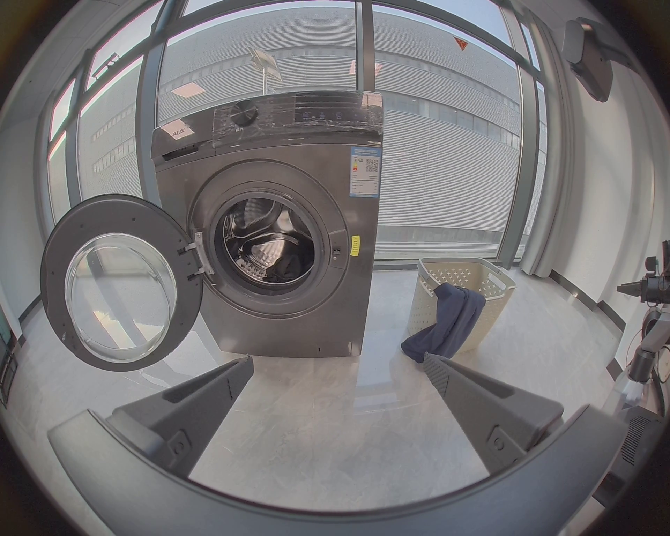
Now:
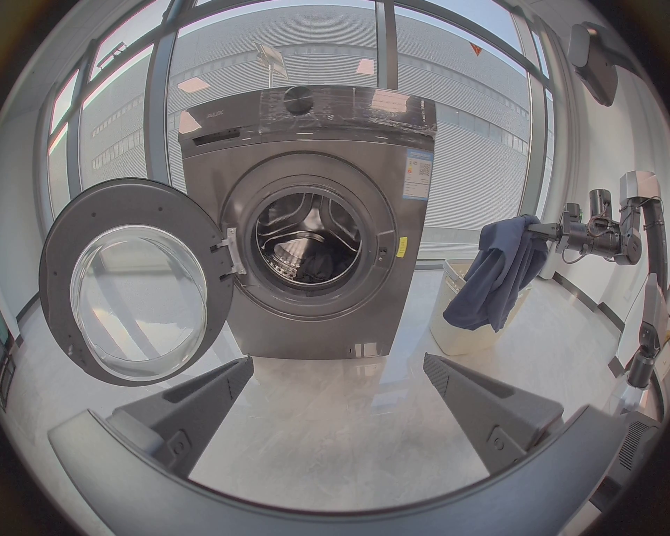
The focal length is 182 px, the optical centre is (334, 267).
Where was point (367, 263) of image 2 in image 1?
[322, 262]
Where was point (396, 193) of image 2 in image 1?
[343, 192]
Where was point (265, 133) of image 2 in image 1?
[218, 146]
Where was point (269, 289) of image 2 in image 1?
[236, 288]
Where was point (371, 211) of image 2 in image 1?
[321, 212]
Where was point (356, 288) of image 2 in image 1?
[315, 287]
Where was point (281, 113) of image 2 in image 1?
[229, 127]
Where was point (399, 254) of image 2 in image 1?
[353, 253]
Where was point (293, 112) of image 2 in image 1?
[240, 125]
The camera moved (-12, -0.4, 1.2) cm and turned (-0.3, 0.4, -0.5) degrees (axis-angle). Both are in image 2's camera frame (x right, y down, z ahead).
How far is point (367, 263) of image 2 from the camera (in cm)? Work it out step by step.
In image 1: (322, 262)
Lens distortion: small
Corrected for the turn = (322, 262) rotated by (0.3, -0.4, 0.5) degrees = (321, 261)
Disparity in x = 321 - 367 = -46 px
Pixels from centre = 321 - 334 = -13 px
Depth = (focal length × move right - pixels from centre × move ahead) / disparity = (182 × (-12) - (-13) × 1.2) / (-46) = (-2184 - (-15.6)) / (-46) = -2168.4 / (-46) = 47.1 cm
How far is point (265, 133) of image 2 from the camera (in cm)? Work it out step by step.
In image 1: (218, 146)
Lens distortion: too large to triangulate
Depth by eye ≈ 30.4 cm
